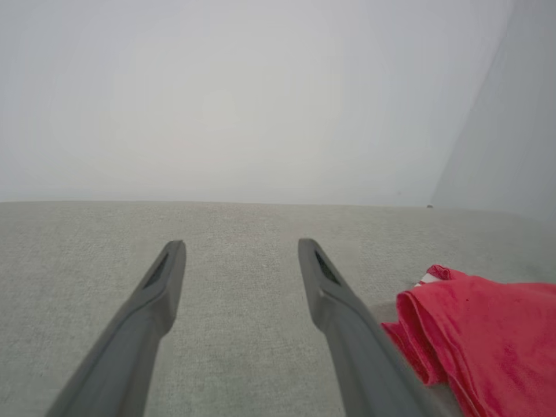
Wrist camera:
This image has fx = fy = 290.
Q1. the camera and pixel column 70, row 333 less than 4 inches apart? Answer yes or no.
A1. no

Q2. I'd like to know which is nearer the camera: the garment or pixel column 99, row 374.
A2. Looking at the garment and pixel column 99, row 374, what sits nearer the lens is pixel column 99, row 374.

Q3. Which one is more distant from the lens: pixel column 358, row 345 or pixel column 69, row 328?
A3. Of pixel column 358, row 345 and pixel column 69, row 328, the one with the larger depth is pixel column 69, row 328.

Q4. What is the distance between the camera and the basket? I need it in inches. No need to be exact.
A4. I'd need a view that shows the basket, and this one doesn't.

